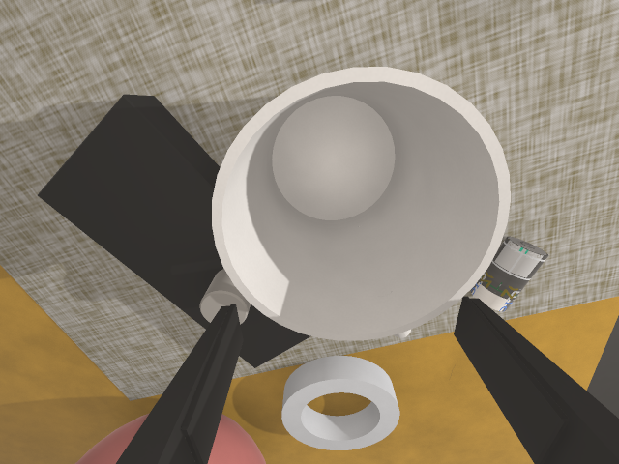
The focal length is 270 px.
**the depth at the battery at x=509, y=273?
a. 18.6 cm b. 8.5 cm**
a

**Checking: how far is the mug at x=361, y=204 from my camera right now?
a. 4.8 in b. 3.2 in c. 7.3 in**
c

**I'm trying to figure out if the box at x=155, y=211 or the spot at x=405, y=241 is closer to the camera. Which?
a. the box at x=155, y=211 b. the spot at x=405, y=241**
b

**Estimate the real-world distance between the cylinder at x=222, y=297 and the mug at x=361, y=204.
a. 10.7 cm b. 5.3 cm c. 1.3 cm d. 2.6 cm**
a

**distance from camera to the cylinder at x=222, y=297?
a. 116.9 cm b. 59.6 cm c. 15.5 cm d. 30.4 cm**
c

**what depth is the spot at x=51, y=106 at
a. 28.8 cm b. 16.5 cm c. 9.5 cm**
b

